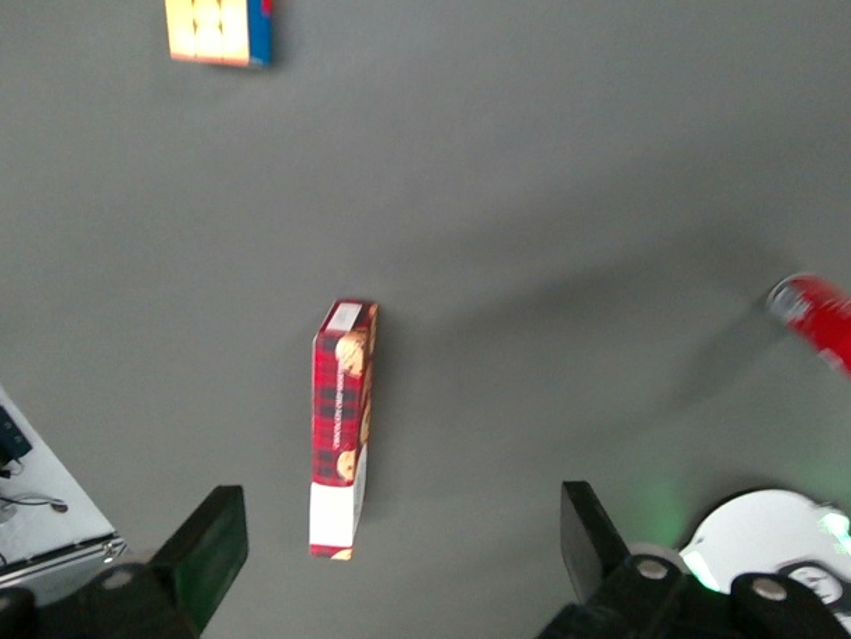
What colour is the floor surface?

Grey

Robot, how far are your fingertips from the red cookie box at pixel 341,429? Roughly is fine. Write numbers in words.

thirty-one centimetres

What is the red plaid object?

It is a box with cookies pictured on it.

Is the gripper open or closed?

Open

